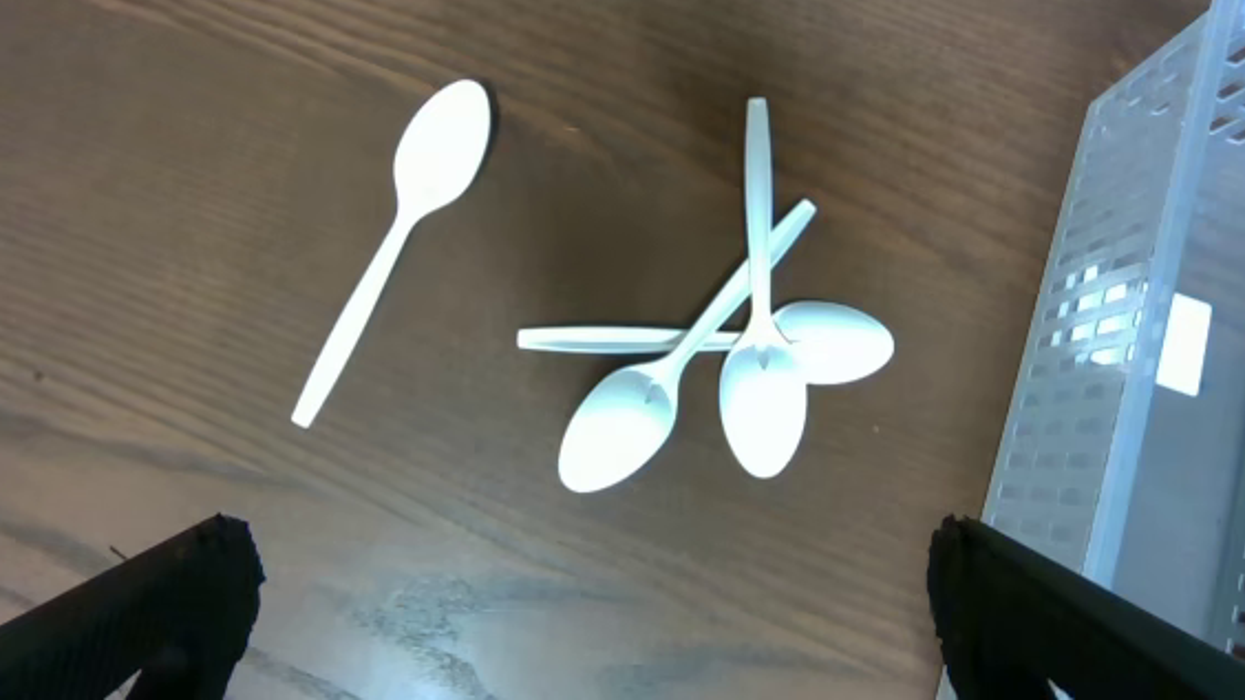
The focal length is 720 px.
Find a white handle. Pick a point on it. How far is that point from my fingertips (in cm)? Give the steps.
Where the fingertips would meet: at (578, 557), depth: about 9.5 cm
White handle: at (343, 338), depth: about 31.6 cm
Forward = object depth - fingertip depth = 31.6 - 9.5 = 22.1 cm
Right of the fingertips: about -10.6 cm
Down from the fingertips: about -1.8 cm
Distance = sqrt(forward^2 + right^2 + down^2) = sqrt(22.1^2 + (-10.6)^2 + (-1.8)^2) = 24.6 cm
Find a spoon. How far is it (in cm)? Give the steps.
Location: (440, 149)
Edge pixels: (302, 427), (475, 82)
Size in pixels = sqrt((475 - 302)^2 + (427 - 82)^2) = 386 px
Actual size: about 17.1 cm
Distance from the camera = focal length * actual size / size in pixels = 720 * 17.1 / 386 = 31.9 cm
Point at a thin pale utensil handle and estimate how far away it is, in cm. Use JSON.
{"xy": [793, 224], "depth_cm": 33.0}
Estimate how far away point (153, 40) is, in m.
0.341
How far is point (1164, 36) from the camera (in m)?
0.359
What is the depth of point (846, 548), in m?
0.307
